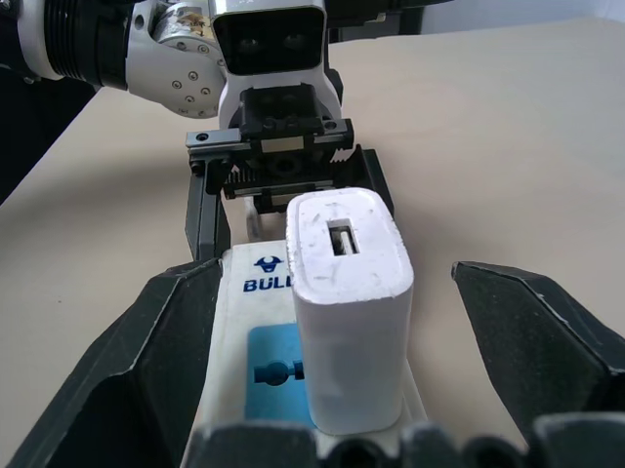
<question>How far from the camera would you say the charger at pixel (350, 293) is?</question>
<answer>approximately 0.075 m</answer>
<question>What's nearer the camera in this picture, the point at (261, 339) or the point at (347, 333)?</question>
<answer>the point at (347, 333)</answer>
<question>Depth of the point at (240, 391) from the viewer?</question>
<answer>approximately 0.108 m</answer>
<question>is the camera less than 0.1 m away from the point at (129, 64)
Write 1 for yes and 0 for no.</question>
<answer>0</answer>
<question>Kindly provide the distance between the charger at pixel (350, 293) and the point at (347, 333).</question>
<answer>approximately 0.010 m</answer>
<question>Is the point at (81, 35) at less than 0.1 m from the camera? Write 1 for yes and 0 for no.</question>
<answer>0</answer>
